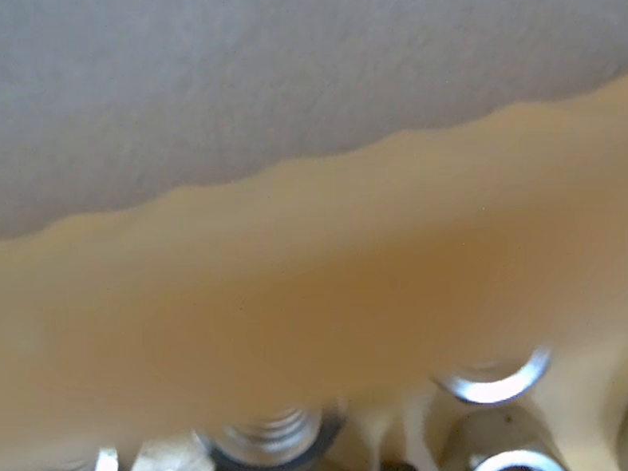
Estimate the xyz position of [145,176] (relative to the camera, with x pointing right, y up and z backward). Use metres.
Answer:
(-0.026, 0.009, -0.084)

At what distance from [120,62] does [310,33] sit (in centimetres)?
2.9

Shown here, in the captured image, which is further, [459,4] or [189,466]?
[189,466]

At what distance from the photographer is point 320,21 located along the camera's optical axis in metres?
0.08

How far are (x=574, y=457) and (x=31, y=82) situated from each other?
0.11 m

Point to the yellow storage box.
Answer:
(305, 316)

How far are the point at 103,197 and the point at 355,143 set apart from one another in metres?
0.04

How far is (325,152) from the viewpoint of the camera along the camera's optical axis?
84mm

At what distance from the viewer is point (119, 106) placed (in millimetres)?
81

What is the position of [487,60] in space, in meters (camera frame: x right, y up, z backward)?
(0.026, 0.025, -0.080)

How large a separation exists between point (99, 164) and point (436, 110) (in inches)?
2.09

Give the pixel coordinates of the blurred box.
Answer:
(388,299)

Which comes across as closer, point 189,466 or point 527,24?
point 527,24

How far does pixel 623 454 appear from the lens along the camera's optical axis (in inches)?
3.94

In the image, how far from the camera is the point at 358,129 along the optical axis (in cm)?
8.3

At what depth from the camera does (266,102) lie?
0.08 m

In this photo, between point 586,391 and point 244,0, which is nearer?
point 244,0

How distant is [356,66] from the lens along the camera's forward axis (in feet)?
0.26

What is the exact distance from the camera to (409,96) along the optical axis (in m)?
0.08
